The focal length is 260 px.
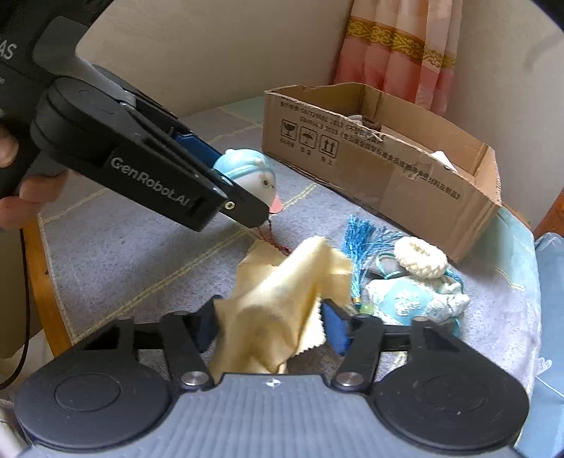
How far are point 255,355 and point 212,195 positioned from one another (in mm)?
72

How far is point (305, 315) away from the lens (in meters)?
0.120

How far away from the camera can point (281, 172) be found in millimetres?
273

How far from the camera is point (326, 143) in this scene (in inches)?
9.23

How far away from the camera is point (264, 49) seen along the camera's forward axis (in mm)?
419

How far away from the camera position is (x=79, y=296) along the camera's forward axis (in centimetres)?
15.1

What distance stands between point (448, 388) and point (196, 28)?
0.469 meters

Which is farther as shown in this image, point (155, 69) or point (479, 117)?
point (479, 117)

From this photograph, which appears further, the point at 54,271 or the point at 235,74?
the point at 235,74

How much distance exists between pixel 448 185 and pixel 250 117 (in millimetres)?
305

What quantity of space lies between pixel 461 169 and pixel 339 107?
0.741 feet

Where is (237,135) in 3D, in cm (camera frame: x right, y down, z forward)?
(-4.9, -14.1, 32.6)

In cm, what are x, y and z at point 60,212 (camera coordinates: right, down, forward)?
(-22.1, -3.0, 20.4)

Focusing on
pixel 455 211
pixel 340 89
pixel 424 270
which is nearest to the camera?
pixel 424 270

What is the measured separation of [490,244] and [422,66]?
0.545m

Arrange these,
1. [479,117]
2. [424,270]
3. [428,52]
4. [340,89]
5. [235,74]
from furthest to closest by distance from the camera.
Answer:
[479,117] > [428,52] > [235,74] > [340,89] > [424,270]

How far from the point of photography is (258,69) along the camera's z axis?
1.462 ft

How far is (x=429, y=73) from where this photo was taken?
0.508m

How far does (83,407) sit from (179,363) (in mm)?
30

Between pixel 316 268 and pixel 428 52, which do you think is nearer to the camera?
pixel 316 268

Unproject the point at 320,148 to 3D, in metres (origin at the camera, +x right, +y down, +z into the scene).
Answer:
(0.046, -0.092, 0.243)

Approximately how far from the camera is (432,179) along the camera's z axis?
0.596ft

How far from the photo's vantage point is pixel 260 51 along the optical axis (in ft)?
1.363
